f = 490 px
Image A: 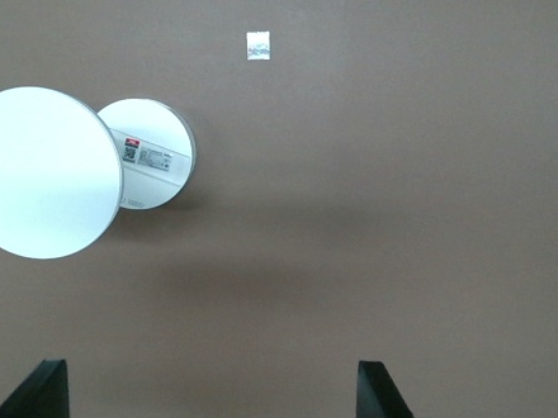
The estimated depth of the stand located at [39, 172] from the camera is 32 cm.
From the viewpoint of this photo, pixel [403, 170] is 56 cm away.
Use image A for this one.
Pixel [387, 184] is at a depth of 56 cm.
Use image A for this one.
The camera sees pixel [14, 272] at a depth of 55 cm.
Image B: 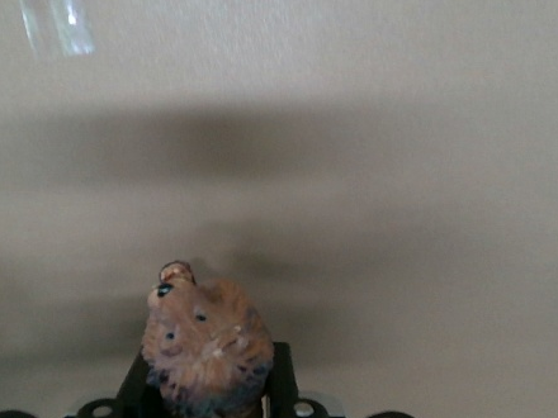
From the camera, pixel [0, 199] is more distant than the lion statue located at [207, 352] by 7 cm.
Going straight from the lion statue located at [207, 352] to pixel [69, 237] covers 10 cm.
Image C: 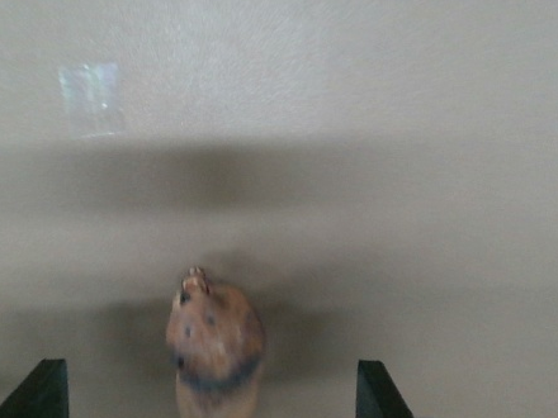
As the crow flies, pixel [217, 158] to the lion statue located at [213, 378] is 9 cm.
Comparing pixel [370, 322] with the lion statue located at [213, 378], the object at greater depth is pixel [370, 322].
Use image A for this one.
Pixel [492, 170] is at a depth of 56 cm.
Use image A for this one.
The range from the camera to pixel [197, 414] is 60 cm.
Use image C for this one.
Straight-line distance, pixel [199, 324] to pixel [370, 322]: 11 cm.
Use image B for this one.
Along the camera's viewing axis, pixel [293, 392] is 13 cm out.
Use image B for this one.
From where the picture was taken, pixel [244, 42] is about 18 cm away.
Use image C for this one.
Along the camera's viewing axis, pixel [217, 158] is 21 cm out.
